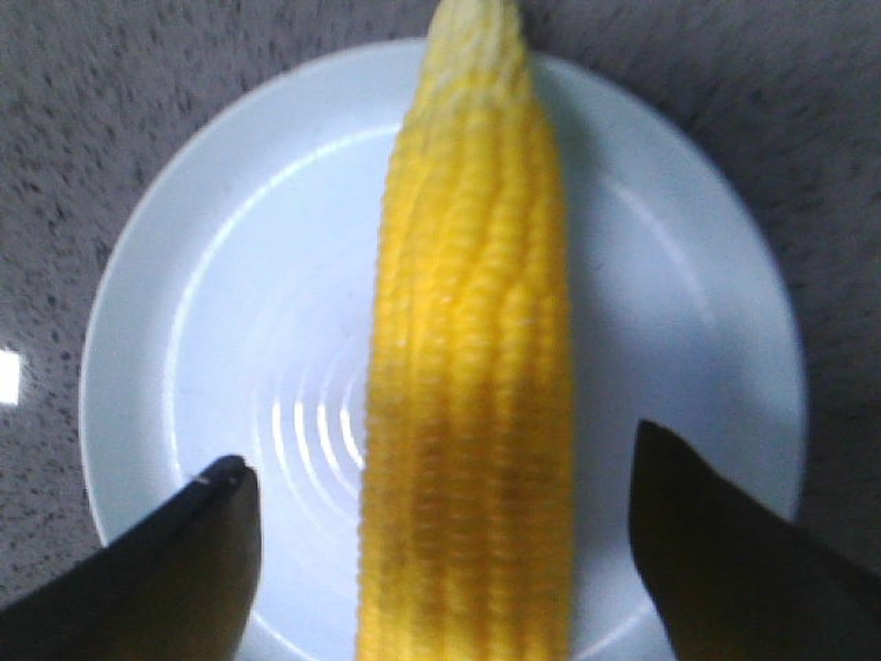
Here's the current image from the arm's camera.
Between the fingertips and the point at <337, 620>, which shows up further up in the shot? The fingertips are further up in the shot.
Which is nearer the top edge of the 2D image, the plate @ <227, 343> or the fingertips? The plate @ <227, 343> is closer to the top edge than the fingertips.
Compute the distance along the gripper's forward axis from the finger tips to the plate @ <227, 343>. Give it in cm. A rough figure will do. 8 centimetres along the approach axis.
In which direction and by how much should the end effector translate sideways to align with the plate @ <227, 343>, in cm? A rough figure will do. About 6 centimetres to the left, I think.
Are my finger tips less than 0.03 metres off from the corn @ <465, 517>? Yes.
